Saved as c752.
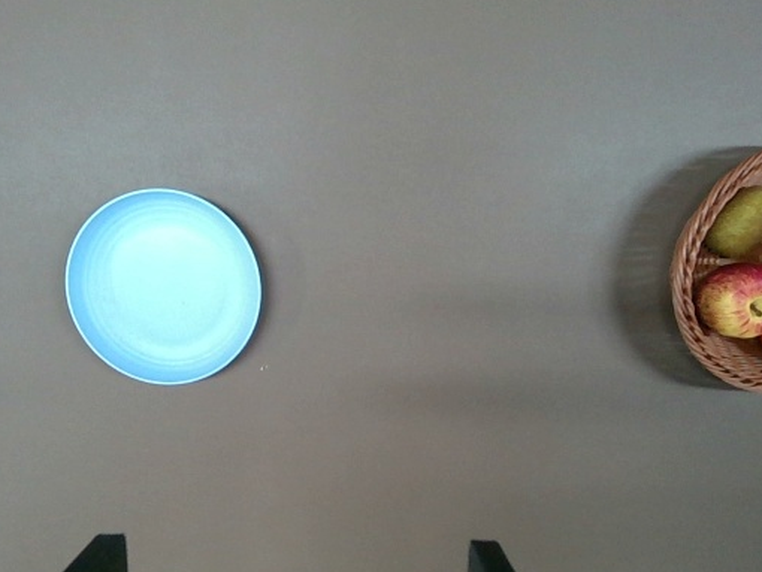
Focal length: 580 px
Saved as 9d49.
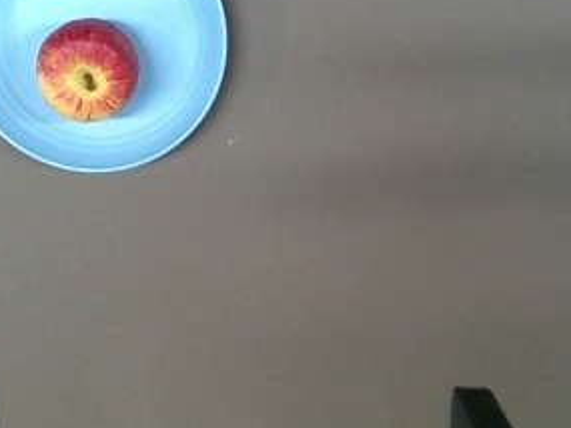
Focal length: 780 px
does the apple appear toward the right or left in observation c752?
Right

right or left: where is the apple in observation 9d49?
Left

